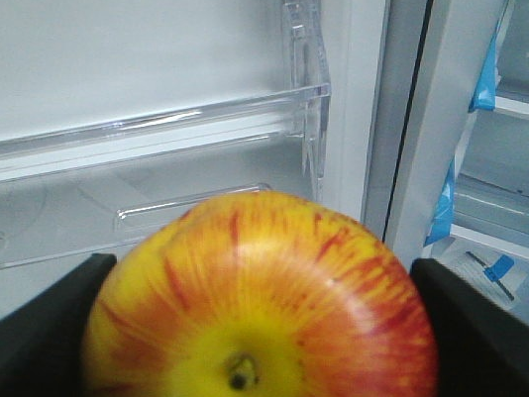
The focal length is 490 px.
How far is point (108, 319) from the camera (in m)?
0.090
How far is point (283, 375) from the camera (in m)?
0.083
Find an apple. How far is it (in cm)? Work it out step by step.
Pixel: (277, 284)
Edge pixels: (93, 306), (423, 306)
Size in pixels = 423 - 93 = 330 px
Physical size ~ 6.3 cm
Depth = focal length * physical size / size in pixels = 490 * 6.3 / 330 = 9.4 cm
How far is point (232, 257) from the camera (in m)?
0.090
